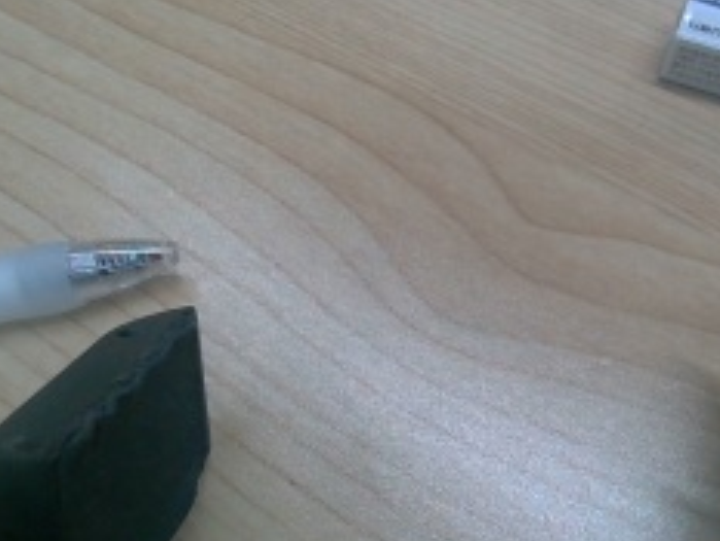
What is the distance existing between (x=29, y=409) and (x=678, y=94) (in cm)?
12.6

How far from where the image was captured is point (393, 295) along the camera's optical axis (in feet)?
0.375

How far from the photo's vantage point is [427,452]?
10.0 centimetres

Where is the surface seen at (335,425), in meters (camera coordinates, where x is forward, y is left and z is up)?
(0.103, 0.004, -0.024)

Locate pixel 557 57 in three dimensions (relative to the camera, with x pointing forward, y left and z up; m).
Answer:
(0.140, -0.042, 0.045)

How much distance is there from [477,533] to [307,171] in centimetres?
7.2

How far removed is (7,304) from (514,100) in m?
0.098

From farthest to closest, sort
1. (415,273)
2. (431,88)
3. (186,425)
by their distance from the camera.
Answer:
(431,88) > (415,273) > (186,425)

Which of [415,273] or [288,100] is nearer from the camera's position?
[415,273]

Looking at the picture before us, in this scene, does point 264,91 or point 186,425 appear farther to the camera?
point 264,91

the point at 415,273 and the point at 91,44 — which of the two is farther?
the point at 91,44

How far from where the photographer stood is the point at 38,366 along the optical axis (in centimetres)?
11.3

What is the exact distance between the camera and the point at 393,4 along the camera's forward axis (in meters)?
0.152

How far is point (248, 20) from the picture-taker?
15.3 centimetres

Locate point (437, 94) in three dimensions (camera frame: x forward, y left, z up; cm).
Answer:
(13.7, -1.6, 3.6)

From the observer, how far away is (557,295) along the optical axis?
112 millimetres

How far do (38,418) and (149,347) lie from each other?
0.054ft

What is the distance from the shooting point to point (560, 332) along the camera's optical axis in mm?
108

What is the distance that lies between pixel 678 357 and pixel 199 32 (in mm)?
118

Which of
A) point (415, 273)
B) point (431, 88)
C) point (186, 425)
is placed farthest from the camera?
point (431, 88)

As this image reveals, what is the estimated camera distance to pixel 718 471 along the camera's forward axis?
0.310 feet

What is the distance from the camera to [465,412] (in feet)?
0.337

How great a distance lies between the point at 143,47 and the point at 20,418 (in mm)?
106
